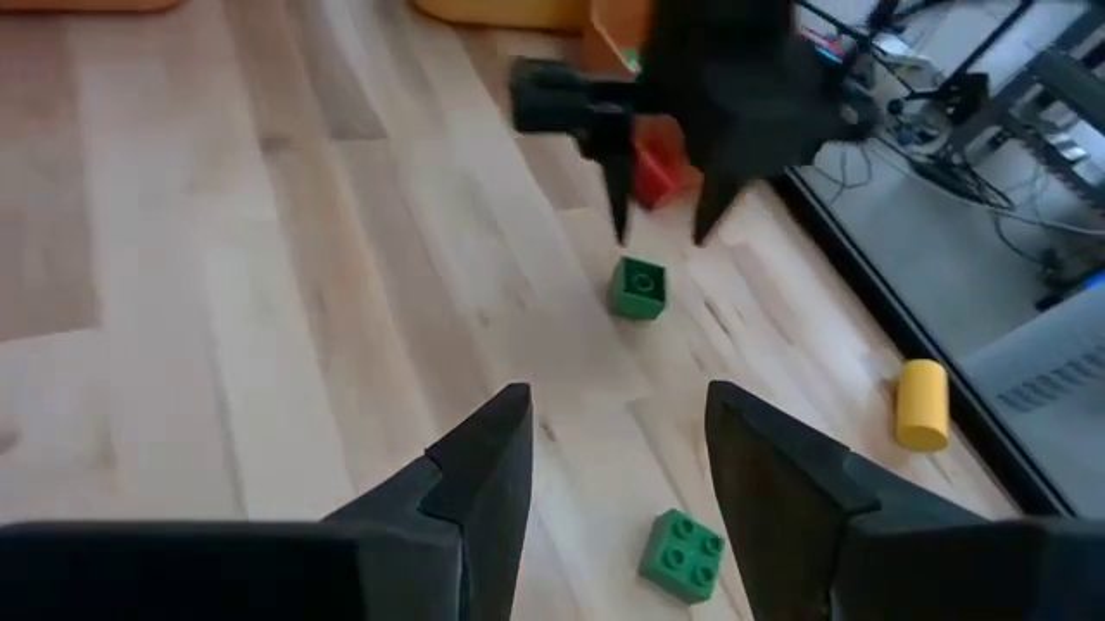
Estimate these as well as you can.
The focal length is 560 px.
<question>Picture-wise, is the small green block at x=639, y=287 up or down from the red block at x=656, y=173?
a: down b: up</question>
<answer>a</answer>
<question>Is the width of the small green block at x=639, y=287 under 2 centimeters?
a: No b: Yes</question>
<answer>a</answer>
